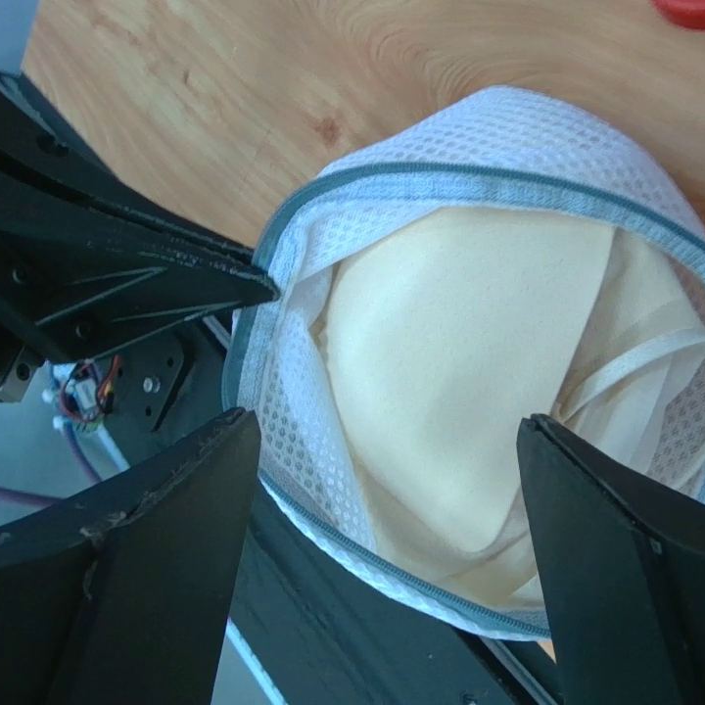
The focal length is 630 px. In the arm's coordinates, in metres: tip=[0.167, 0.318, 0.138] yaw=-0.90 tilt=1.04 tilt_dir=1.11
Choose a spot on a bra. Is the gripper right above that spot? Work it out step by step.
Bra: pixel (461, 352)
Spot straight below the gripper: (480, 409)
Error right in the image ≈ -0.004 m
Error up in the image ≈ 0.017 m
Image right, in the arm's axes = (cos(yaw), sin(yaw)) = (cos(-0.90), sin(-0.90)) = (0.622, -0.783)
Image up, in the arm's axes = (-sin(yaw), cos(yaw)) = (0.783, 0.622)
Move = error right * image right + error up * image up = -0.004 * (0.622, -0.783) + 0.017 * (0.783, 0.622) = (0.011, 0.014) m
New position = tip + move = (0.167, 0.318) + (0.011, 0.014) = (0.178, 0.332) m
Distance to move = sqrt(0.011^2 + 0.014^2) = 0.018 m
Lined up (within 0.02 m)? 0.018 < 0.02, so yes
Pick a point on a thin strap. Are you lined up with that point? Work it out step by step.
Thin strap: pixel (654, 349)
Spot straight below the gripper: (480, 409)
Error right in the image ≈ 0.046 m
Error up in the image ≈ 0.017 m
Image right, in the arm's axes = (cos(yaw), sin(yaw)) = (cos(-0.90), sin(-0.90)) = (0.622, -0.783)
Image up, in the arm's axes = (-sin(yaw), cos(yaw)) = (0.783, 0.622)
Move = error right * image right + error up * image up = 0.046 * (0.622, -0.783) + 0.017 * (0.783, 0.622) = (0.042, -0.025) m
New position = tip + move = (0.167, 0.318) + (0.042, -0.025) = (0.209, 0.293) m
Distance to move = sqrt(0.042^2 + (-0.025)^2) = 0.049 m
Lined up (within 0.02 m)? 0.049 >= 0.02, so no
